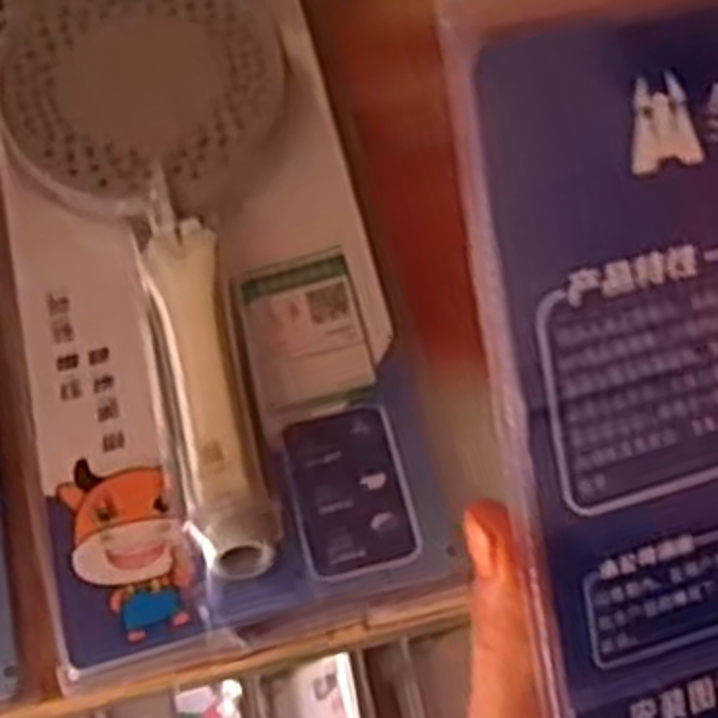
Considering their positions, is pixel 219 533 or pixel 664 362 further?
pixel 219 533

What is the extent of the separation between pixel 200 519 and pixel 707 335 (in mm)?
177

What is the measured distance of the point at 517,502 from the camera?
0.260 metres

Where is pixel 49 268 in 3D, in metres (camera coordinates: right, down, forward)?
(-0.112, -0.032, 0.489)

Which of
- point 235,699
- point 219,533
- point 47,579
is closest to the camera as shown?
point 219,533

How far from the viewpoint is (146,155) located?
47.8 centimetres

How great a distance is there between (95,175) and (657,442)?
27.1 cm

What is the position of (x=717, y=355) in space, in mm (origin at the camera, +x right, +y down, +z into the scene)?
(79, -1, 273)

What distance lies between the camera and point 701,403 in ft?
0.897

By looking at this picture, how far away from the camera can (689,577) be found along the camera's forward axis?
27.8 cm

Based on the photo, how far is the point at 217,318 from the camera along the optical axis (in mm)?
448

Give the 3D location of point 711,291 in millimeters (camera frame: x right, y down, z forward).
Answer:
(76, -15, 270)

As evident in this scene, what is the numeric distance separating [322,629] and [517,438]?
0.174 metres

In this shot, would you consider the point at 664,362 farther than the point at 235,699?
No

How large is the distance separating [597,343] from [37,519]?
0.241 meters

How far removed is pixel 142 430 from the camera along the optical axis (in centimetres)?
45.0

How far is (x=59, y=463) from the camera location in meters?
0.444

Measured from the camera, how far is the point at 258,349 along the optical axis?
45.8cm

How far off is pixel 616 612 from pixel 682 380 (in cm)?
5.4

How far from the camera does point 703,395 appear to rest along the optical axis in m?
0.274

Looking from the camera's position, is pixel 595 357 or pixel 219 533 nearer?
pixel 595 357

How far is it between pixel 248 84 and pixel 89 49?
0.060 m

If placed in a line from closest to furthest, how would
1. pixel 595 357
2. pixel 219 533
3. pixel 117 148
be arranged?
pixel 595 357, pixel 219 533, pixel 117 148
